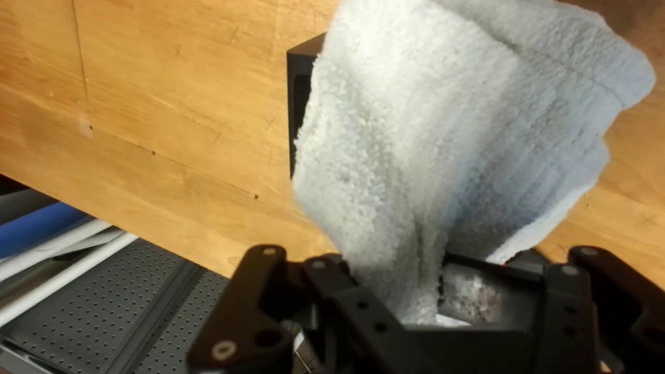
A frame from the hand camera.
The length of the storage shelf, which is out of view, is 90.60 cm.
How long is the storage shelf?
The storage shelf is 90.60 cm long.
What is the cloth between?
The cloth is between the jaws of the black gripper.
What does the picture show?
A black robotic gripper holds a whitish cloth over a wooden surface, with a dark perforated surface and white and blue tube-like objects at the lower left.
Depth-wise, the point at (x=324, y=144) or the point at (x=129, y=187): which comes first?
the point at (x=324, y=144)
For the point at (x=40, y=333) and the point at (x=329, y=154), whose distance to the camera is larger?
the point at (x=40, y=333)
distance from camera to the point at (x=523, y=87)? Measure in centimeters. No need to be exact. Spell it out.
thirteen centimetres
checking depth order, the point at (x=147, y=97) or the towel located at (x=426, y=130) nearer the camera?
the towel located at (x=426, y=130)
